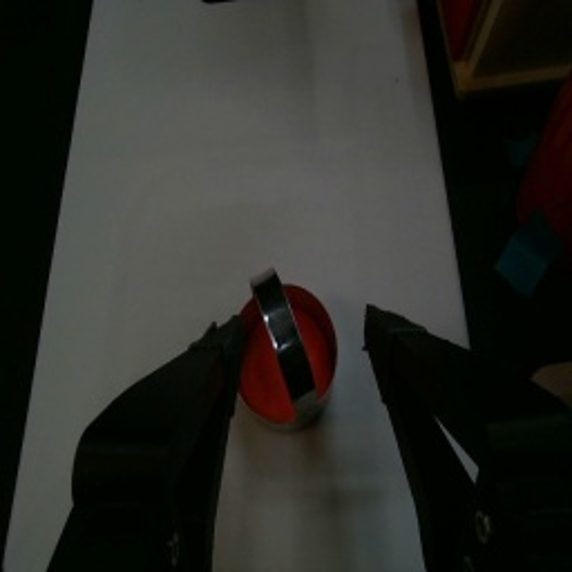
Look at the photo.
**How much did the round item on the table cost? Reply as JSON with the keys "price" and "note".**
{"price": null, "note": "The photo can't show what it cost."}

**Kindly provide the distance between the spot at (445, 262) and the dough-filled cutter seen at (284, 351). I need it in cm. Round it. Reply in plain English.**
The actual distance between the spot at (445, 262) and the dough-filled cutter seen at (284, 351) is close to 13 cm.

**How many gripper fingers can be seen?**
Two gripper fingers can be seen.

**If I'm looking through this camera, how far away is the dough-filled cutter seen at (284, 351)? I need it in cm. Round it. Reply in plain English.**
Judging by eye, the dough-filled cutter seen at (284, 351) is 14 cm from the camera.

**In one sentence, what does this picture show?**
A dim view from a gripper shows its two dark fingers on either side of a round metal cutter with a strap handle and something red inside, on a pale tabletop.

